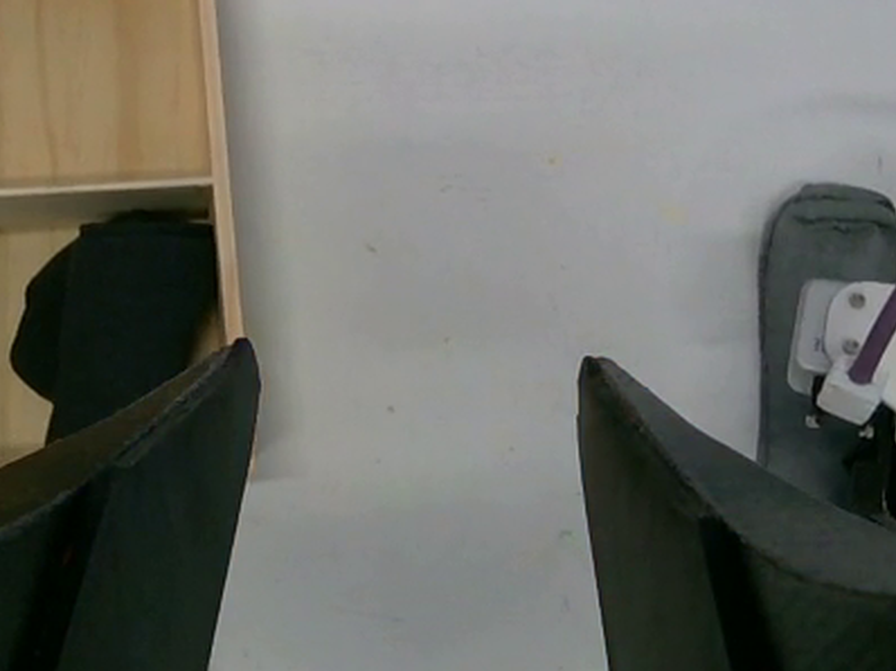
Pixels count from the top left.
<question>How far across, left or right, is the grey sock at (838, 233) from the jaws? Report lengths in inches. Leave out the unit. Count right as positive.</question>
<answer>8.6</answer>
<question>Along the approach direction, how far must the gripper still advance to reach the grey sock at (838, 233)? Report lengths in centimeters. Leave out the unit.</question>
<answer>24.9</answer>
